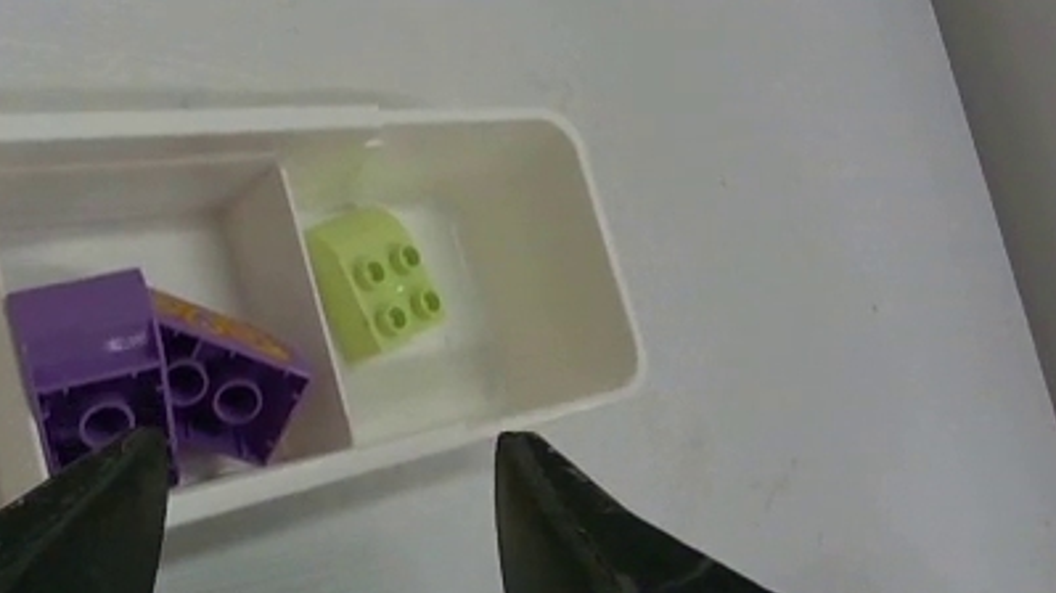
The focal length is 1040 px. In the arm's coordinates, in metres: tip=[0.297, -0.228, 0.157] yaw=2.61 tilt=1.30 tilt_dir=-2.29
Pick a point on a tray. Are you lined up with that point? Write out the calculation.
Tray: pixel (62, 136)
Going straight down, the gripper lands at: (41, 574)
Error right in the image ≈ -0.023 m, ignoring height (the point only appears right of the landing spot because of the viewpoint)
Error up in the image ≈ 0.091 m
Image right, in the arm's axes = (cos(yaw), sin(yaw)) = (cos(2.61), sin(2.61)) = (-0.862, 0.507)
Image up, in the arm's axes = (-sin(yaw), cos(yaw)) = (-0.507, -0.862)
Move = error right × image right + error up × image up = -0.023 × (-0.862, 0.507) + 0.091 × (-0.507, -0.862) = (-0.026, -0.090) m
Target = tip + move = (0.297, -0.228) + (-0.026, -0.090) = (0.271, -0.318) m
Distance to move = √((-0.026)² + (-0.090)²) = 0.094 m
Lined up (within 0.02 m)? 0.094 ≥ 0.02, so no
